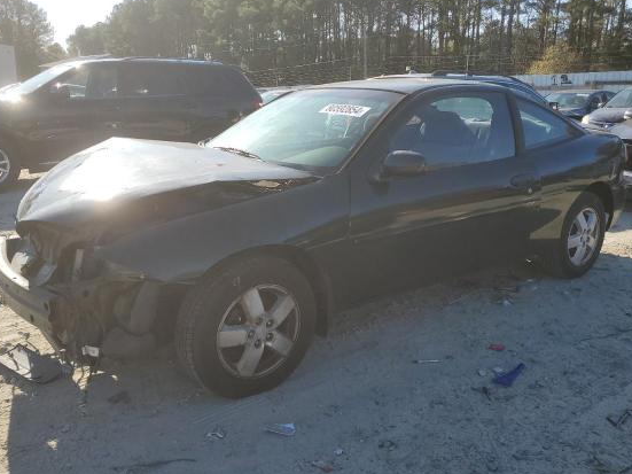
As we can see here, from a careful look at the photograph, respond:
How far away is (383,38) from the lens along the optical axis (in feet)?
245

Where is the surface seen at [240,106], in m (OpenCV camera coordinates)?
(-1.27, -2.20, 9.80)

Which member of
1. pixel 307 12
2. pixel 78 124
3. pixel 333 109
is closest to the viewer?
pixel 333 109

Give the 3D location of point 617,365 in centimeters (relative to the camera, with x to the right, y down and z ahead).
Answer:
(183, 78, 354)

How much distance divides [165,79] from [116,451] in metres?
7.59

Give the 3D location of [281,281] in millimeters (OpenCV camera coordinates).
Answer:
(-183, 238, 3098)

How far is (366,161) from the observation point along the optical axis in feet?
11.5

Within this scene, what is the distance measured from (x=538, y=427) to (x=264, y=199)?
1817 mm

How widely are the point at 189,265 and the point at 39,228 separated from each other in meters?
0.90

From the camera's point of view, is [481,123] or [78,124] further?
[78,124]

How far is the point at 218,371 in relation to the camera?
297cm

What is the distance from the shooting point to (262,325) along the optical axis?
121 inches

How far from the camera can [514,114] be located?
4.44 metres

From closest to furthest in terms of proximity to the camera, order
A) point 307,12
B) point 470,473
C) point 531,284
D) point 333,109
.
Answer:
point 470,473 → point 333,109 → point 531,284 → point 307,12

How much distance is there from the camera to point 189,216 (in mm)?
2868

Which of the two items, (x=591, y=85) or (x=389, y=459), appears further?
(x=591, y=85)

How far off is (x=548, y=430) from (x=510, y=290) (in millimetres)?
1989

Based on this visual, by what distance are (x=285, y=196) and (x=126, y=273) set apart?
0.95 metres

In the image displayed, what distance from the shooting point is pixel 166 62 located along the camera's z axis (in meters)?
9.35

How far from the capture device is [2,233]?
620 cm

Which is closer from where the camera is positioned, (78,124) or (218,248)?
(218,248)

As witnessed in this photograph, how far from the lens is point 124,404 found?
3.07m

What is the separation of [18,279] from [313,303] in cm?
155
